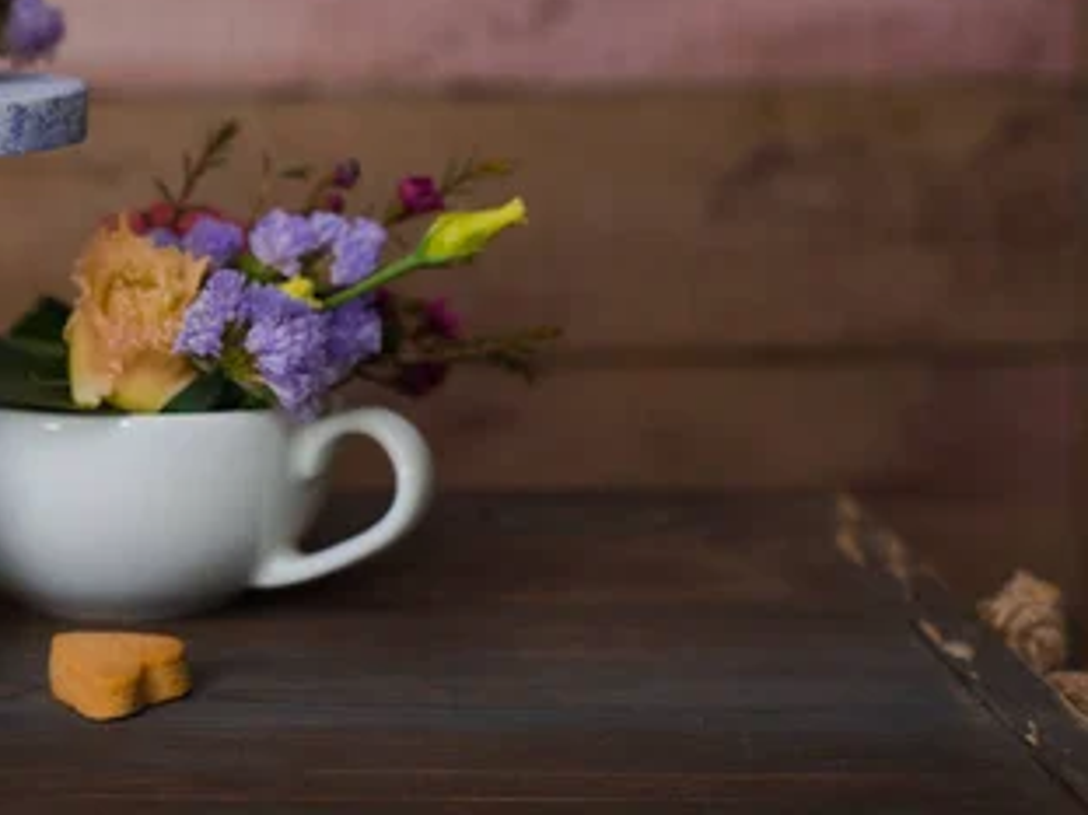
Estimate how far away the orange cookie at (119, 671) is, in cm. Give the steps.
Edges: (46, 678), (192, 678)
Actual size ≈ 3.0 cm
Size in pixels = 192 − 46 = 146 px
Focal length ≈ 4930 px
Depth = focal length × actual size ÷ size in pixels = 4930 × 3.0 ÷ 146 = 101.3 cm
